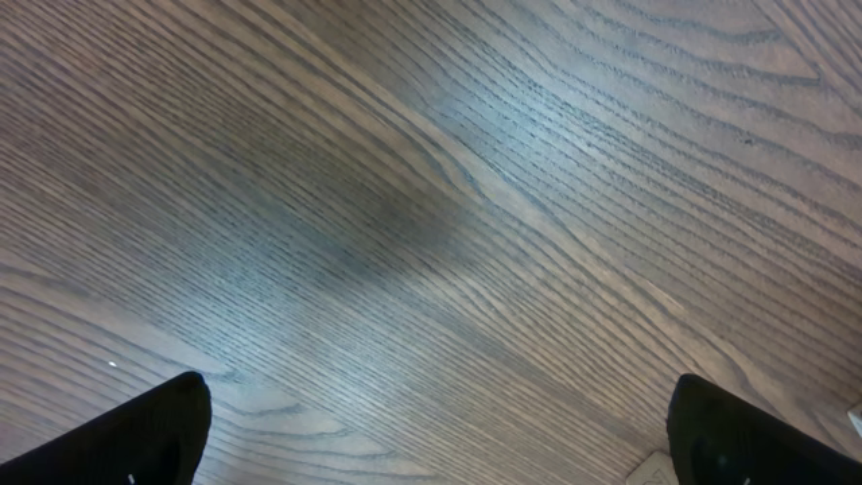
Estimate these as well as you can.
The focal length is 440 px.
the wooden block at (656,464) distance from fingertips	25 centimetres.
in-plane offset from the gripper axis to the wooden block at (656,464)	Right 14 centimetres / down 17 centimetres.
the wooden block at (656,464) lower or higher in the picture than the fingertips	Lower.
